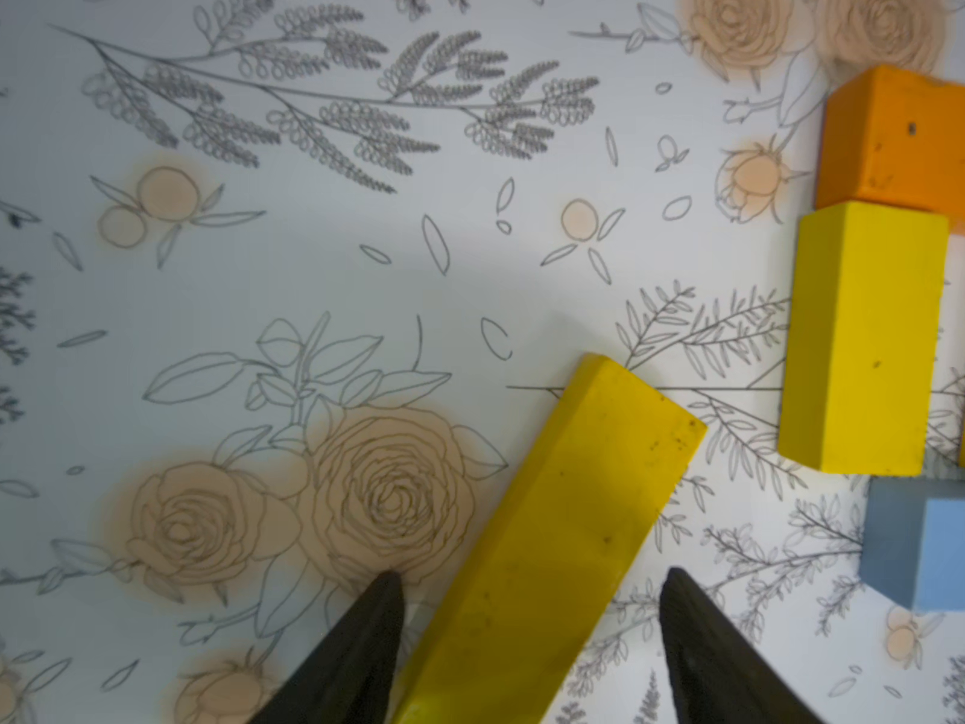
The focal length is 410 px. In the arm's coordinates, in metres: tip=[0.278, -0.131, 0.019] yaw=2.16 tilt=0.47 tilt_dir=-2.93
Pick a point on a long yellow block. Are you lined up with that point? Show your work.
Long yellow block: at (567, 520)
Going straight down, the gripper lands at: (525, 590)
Error right in the image ≈ 0.008 m
Error up in the image ≈ 0.017 m
Image right, in the arm's axes = (cos(yaw), sin(yaw)) = (cos(2.16), sin(2.16)) = (-0.556, 0.831)
Image up, in the arm's axes = (-sin(yaw), cos(yaw)) = (-0.831, -0.556)
Move = error right × image right + error up × image up = 0.008 × (-0.556, 0.831) + 0.017 × (-0.831, -0.556) = (-0.019, -0.003) m
Goal = tip + move = (0.278, -0.131) + (-0.019, -0.003) = (0.259, -0.134) m
Distance to move = √((-0.019)² + (-0.003)²) = 0.019 m
Lined up (within 0.02 m)? 0.019 < 0.02, so yes
